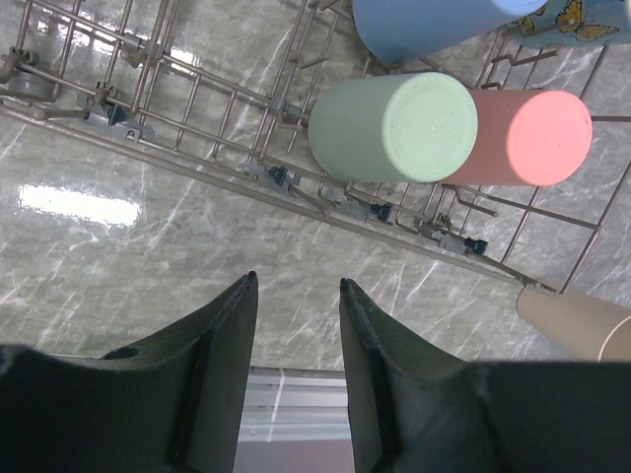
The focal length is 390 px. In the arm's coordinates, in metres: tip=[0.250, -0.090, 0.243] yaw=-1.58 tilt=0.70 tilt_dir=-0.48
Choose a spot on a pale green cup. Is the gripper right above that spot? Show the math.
Pale green cup: pixel (386, 128)
Where the gripper would land: (221, 193)
Error right in the picture ≈ 0.071 m
Error up in the picture ≈ 0.060 m
Picture right, in the arm's axes = (cos(yaw), sin(yaw)) = (cos(-1.58), sin(-1.58)) = (-0.009, -1.000)
Picture up, in the arm's axes = (-sin(yaw), cos(yaw)) = (1.000, -0.009)
Move = error right * picture right + error up * picture up = 0.071 * (-0.009, -1.000) + 0.060 * (1.000, -0.009) = (0.059, -0.072) m
New position = tip + move = (0.250, -0.090) + (0.059, -0.072) = (0.309, -0.162) m
Length of the move = sqrt(0.059^2 + (-0.072)^2) = 0.093 m
Lined up (within 0.02 m)? 0.093 >= 0.02, so no
